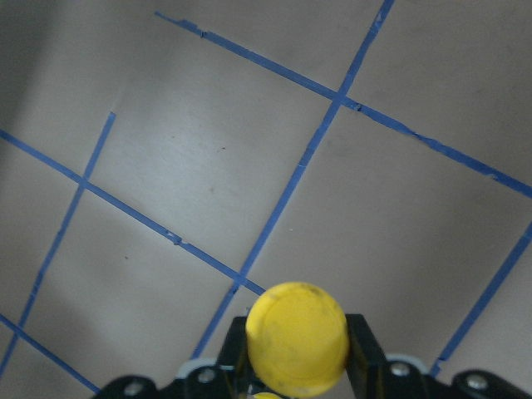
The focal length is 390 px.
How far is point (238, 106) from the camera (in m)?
0.45
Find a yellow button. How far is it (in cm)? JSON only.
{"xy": [296, 324], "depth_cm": 14.1}
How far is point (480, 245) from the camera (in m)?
0.40
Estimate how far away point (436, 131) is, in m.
0.40
